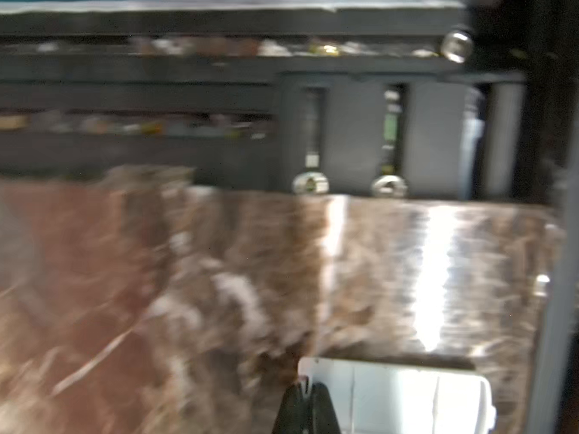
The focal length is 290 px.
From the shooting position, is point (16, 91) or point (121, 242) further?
point (16, 91)

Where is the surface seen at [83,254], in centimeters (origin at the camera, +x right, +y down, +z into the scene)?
(-7.4, 1.3, 10.8)

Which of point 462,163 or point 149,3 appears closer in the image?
point 462,163

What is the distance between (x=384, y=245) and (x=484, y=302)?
36mm

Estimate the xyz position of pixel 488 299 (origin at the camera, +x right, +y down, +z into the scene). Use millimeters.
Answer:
(63, 25, 87)

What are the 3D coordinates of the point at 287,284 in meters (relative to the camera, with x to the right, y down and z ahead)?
(0.000, 0.022, 0.097)

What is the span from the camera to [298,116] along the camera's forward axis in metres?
0.110

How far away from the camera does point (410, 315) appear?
91 mm

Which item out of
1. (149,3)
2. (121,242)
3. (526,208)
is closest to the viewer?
(526,208)

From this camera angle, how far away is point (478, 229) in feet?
0.284

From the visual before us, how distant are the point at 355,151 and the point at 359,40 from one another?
0.210 feet

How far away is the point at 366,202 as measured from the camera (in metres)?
0.091

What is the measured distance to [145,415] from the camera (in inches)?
4.26

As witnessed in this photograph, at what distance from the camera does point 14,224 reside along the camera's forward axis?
0.364 feet

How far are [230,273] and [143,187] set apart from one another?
4.1 cm

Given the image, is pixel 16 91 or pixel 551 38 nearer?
pixel 551 38

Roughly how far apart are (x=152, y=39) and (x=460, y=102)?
0.462ft

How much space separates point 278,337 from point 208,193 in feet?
0.171

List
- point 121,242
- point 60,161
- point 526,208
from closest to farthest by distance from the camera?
point 526,208
point 121,242
point 60,161

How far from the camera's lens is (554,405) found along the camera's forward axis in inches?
3.41

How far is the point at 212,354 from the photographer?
0.103m

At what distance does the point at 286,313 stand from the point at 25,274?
0.324 ft

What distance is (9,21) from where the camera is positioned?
0.507 feet
